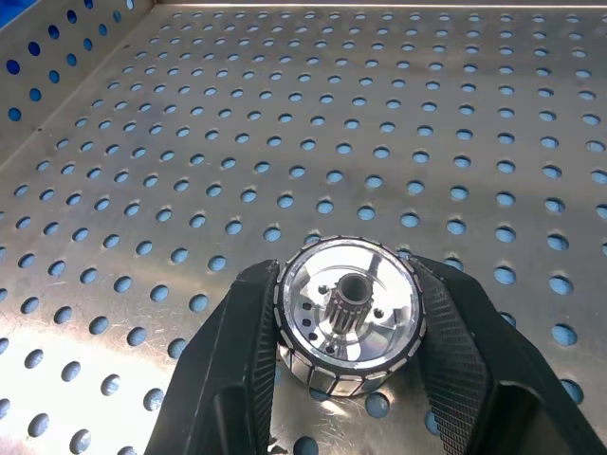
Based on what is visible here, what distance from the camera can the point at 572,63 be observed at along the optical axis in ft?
0.629

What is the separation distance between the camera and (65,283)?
0.149 m

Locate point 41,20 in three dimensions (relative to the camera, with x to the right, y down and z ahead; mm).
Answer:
(-135, -109, 193)

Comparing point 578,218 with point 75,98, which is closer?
point 578,218

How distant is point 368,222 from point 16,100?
0.184 meters

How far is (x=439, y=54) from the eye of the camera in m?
0.210

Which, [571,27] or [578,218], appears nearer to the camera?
[578,218]

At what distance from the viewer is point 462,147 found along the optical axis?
16.8 cm

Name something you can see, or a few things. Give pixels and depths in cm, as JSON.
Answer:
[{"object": "shiny metal roller", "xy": [347, 317], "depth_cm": 9.0}]

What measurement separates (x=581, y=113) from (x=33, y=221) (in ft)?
0.848

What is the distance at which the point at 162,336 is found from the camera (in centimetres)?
13.3

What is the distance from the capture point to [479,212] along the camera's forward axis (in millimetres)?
149

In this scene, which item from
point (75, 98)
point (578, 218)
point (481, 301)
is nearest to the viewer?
point (481, 301)

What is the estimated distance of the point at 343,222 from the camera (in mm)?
153

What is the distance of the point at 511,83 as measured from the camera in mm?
190

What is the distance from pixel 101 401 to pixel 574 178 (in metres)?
0.197

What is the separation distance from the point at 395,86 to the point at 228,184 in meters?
0.104

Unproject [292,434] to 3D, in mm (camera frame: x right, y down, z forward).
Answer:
(-2, 60, 108)
